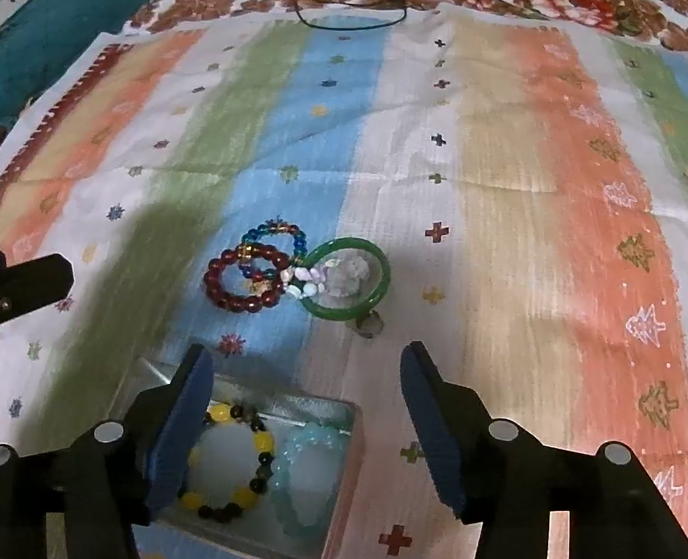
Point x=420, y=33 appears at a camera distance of 51.6 centimeters.
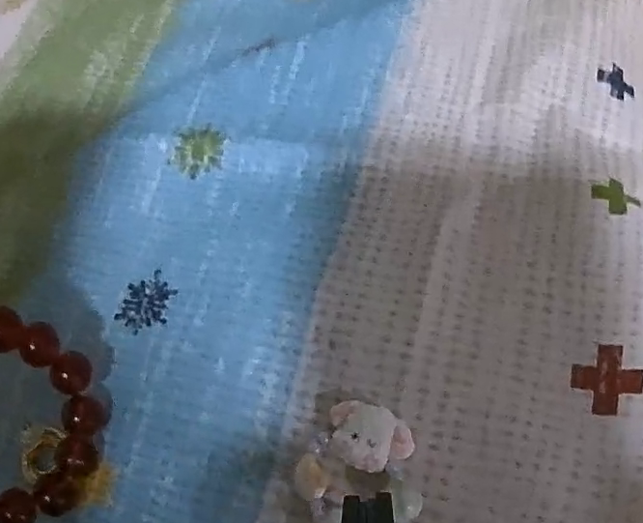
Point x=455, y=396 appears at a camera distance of 15.0 centimeters.
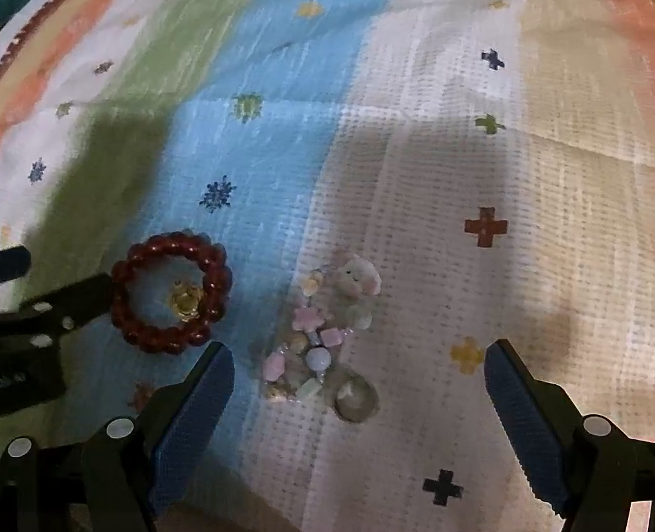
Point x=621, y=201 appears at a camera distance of 15.9 centimeters.
